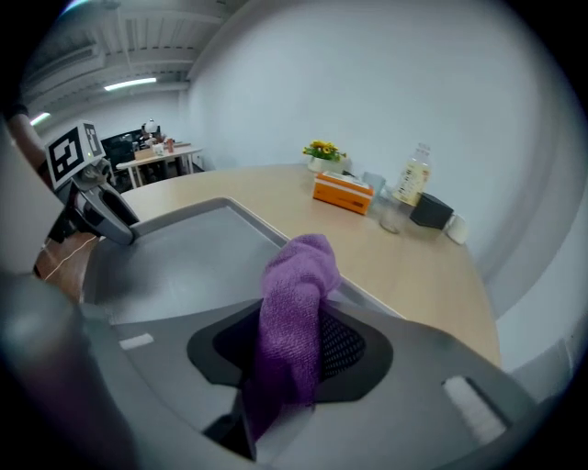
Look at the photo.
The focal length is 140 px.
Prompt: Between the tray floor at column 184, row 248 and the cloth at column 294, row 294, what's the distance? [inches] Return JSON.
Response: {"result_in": 6.7}

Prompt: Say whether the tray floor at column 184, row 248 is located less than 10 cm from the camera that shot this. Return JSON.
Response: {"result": false}

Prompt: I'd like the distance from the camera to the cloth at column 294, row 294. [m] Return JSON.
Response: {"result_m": 0.080}

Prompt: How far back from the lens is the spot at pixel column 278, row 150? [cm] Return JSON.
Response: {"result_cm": 103.5}

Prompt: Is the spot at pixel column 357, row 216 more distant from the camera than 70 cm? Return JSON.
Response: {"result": false}

